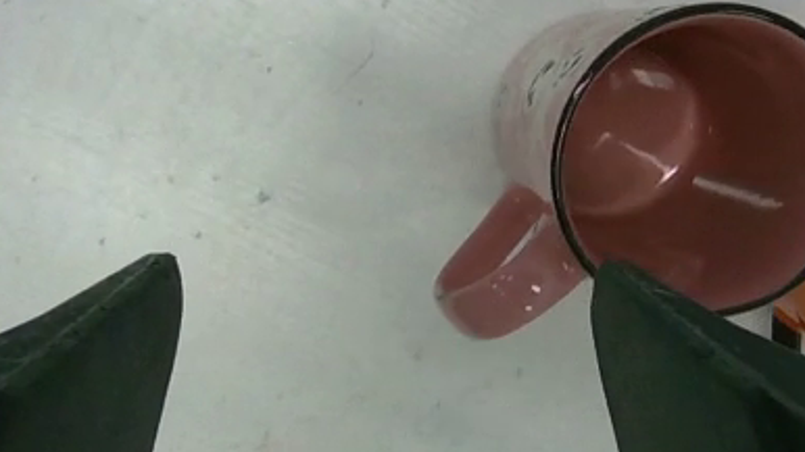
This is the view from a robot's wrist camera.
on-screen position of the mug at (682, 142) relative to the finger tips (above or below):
above
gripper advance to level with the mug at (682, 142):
0.13 m
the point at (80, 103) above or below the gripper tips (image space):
above
